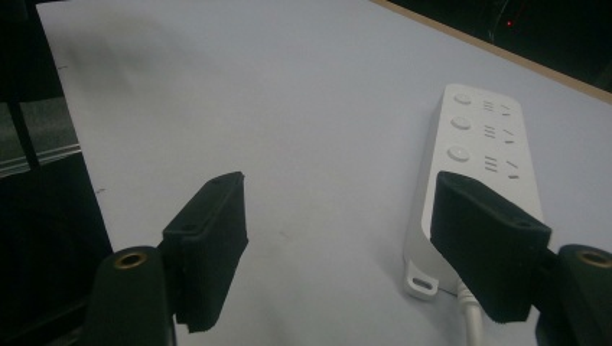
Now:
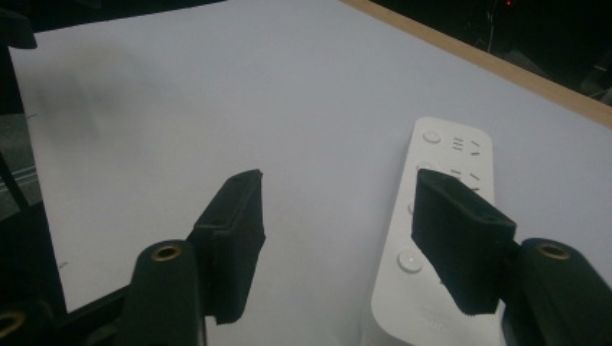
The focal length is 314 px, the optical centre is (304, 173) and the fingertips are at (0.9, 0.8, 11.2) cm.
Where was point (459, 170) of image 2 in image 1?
[493, 126]
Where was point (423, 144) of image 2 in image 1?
[455, 104]
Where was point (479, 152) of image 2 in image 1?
[510, 113]
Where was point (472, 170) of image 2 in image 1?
[505, 127]
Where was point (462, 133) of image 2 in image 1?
[491, 98]
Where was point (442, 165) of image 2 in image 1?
[476, 121]
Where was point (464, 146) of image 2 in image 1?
[494, 108]
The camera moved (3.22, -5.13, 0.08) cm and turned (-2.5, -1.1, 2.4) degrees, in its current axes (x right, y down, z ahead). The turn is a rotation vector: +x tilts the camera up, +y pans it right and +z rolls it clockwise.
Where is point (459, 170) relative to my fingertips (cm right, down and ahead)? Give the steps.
Same point in image 1: (493, 126)
Lens distortion: small
Corrected for the turn = (493, 126) rotated by (2.5, 1.1, -2.4) degrees = (500, 103)
Disparity in y = 103 - 170 = -67 px
Pixels from centre = 103 - 173 = -70 px
Depth = (focal length * move down - pixels from centre * move ahead) / disparity = (314 * (-5.13) - (-70) * 0.08) / (-67) = (-1610.82 - (-5.6)) / (-67) = -1605.22 / (-67) = 24.0 cm
Right of the camera = (x - centre x) * depth / focal length = (459 - 304) * 24.0 / 314 = 11.8 cm
Down from the camera = (y - centre y) * depth / focal length = (170 - 173) * 24.0 / 314 = -0.2 cm
Offset = (right, down, depth) - fingertips = (11.8, -0.2, 24.0) - (0.9, 0.8, 11.2) = (10.9, -1.0, 12.8) cm
Between the fingers? no
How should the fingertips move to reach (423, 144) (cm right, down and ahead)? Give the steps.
Same point in image 1: (455, 104)
Lens distortion: small
Corrected for the turn = (455, 104) rotated by (2.5, 1.1, -2.4) degrees = (461, 82)
Disparity in y = 82 - 144 = -62 px
Pixels from centre = 82 - 173 = -91 px
Depth = (focal length * move down - pixels from centre * move ahead) / disparity = (314 * (-5.13) - (-91) * 0.08) / (-62) = (-1610.82 - (-7.28)) / (-62) = -1603.54 / (-62) = 25.9 cm
Right of the camera = (x - centre x) * depth / focal length = (423 - 304) * 25.9 / 314 = 9.8 cm
Down from the camera = (y - centre y) * depth / focal length = (144 - 173) * 25.9 / 314 = -2.4 cm
Offset = (right, down, depth) - fingertips = (9.8, -2.4, 25.9) - (0.9, 0.8, 11.2) = (8.9, -3.2, 14.7) cm
Between the fingers? no
